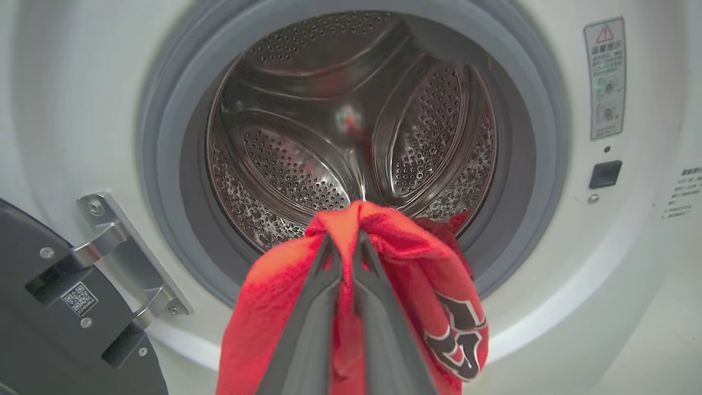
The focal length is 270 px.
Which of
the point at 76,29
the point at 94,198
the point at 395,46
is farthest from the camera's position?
the point at 395,46

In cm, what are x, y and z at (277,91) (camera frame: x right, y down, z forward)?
(-12.5, -20.0, 44.9)

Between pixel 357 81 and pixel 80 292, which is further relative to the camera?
pixel 357 81

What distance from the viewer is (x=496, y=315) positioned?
0.26 m

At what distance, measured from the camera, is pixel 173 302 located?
0.25 meters

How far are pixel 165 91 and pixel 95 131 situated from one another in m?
0.06

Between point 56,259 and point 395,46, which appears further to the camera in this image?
point 395,46

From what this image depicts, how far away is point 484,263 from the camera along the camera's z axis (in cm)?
24.7

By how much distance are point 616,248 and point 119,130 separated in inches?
14.46

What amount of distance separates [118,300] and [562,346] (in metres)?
0.42

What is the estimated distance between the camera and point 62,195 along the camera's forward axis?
184 mm

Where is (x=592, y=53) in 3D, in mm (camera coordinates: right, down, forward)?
(141, -92, 150)

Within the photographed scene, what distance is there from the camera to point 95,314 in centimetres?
18.3

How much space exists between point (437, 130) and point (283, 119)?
0.29 m

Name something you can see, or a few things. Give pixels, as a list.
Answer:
- washing machine door (33, 351)
- clothes (395, 247)

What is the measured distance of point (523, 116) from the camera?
0.17 meters

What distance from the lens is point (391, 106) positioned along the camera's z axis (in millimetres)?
469

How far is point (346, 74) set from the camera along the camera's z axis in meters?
0.42
